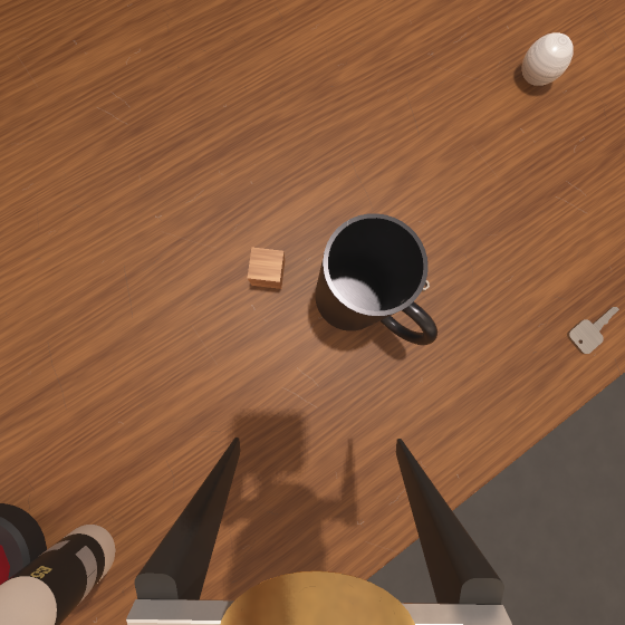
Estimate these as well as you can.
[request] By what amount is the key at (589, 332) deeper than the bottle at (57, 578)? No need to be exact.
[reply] Approximately 0.10 m.
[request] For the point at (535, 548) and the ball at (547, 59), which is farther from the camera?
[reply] The point at (535, 548).
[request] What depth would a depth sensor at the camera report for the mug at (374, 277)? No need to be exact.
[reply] Approximately 0.31 m.
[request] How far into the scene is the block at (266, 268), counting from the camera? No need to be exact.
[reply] Approximately 0.29 m.
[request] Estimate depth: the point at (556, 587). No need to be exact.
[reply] Approximately 0.88 m.
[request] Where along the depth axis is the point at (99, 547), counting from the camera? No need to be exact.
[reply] Approximately 0.26 m.
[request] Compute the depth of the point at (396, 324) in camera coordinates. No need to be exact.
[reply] Approximately 0.28 m.
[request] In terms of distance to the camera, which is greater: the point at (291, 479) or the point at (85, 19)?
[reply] The point at (85, 19).
